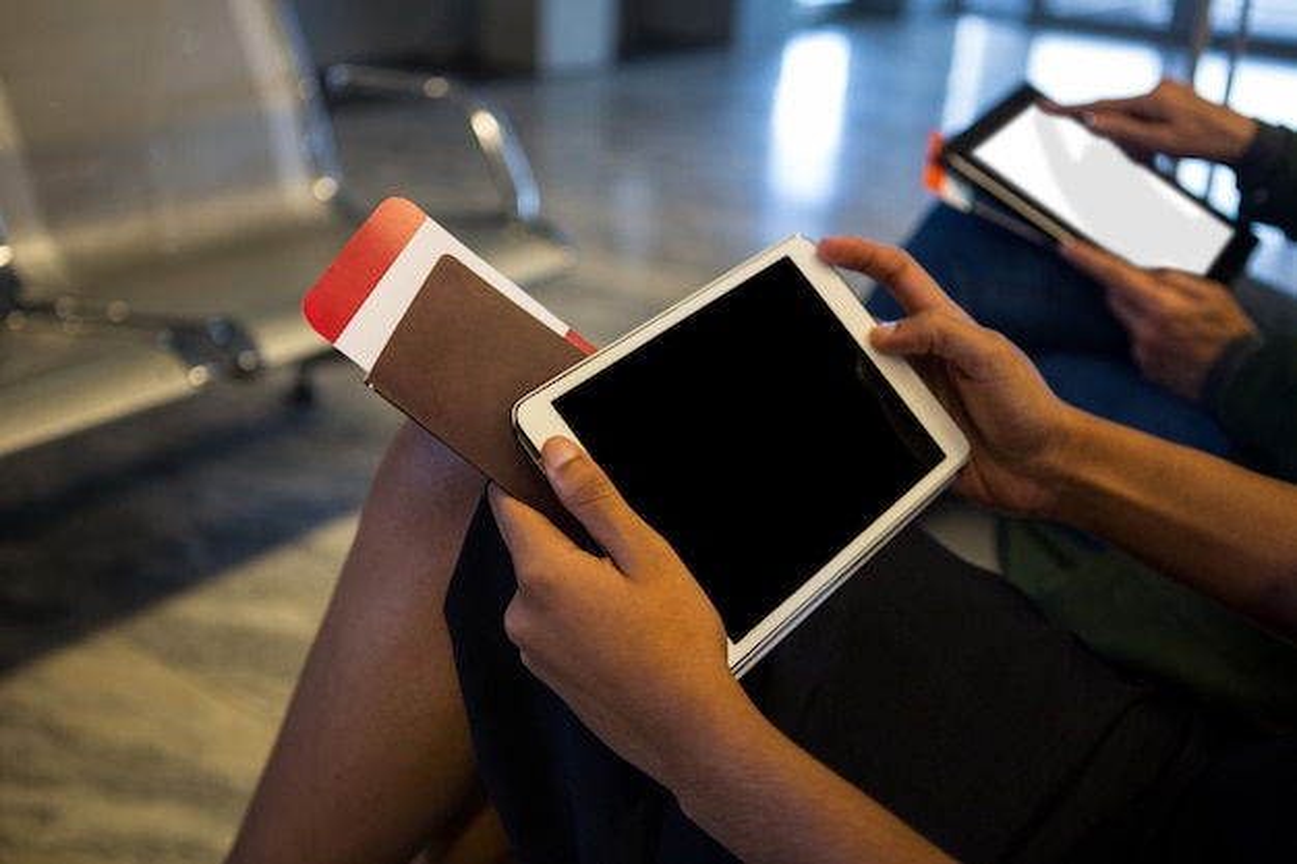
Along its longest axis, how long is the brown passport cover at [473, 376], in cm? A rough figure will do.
13 centimetres

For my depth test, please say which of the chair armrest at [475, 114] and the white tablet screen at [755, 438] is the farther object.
the chair armrest

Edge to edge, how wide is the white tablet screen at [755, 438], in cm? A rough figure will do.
14 centimetres

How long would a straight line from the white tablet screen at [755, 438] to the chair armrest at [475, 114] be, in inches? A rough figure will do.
42 inches

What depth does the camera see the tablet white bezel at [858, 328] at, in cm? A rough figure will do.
88 centimetres

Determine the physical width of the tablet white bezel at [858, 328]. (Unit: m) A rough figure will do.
0.16 metres

